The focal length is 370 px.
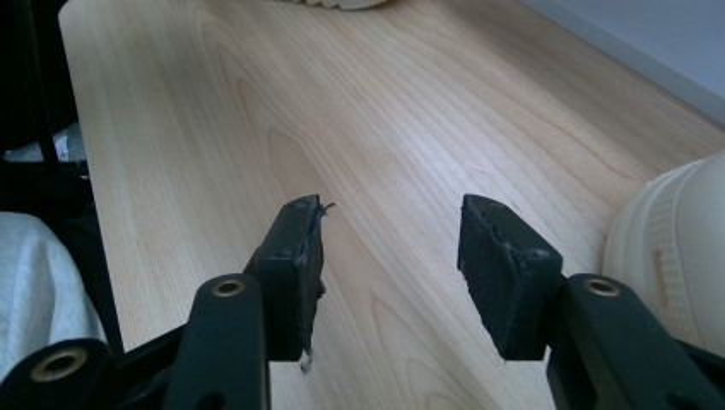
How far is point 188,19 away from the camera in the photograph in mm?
317

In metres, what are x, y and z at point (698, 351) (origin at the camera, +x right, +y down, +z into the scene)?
(0.055, 0.024, 0.060)

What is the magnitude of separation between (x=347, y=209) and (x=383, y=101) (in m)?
0.073

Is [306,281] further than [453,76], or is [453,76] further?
[453,76]

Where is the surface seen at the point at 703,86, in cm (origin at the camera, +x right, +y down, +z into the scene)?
(15.7, -5.4, 17.0)

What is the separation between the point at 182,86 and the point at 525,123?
0.243m

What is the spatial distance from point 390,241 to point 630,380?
0.138 meters

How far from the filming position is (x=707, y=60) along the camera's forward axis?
175 mm

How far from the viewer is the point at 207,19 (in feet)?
1.018

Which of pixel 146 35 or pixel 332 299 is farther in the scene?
pixel 146 35

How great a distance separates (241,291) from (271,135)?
17.9 centimetres

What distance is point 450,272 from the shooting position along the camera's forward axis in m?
0.171

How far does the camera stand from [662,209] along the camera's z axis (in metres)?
0.123

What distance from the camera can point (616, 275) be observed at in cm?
14.2

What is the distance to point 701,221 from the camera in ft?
0.344

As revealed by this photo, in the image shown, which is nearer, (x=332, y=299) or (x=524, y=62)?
(x=332, y=299)

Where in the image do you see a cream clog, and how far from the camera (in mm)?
(676,248), 112 mm

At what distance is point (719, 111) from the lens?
16.9 cm
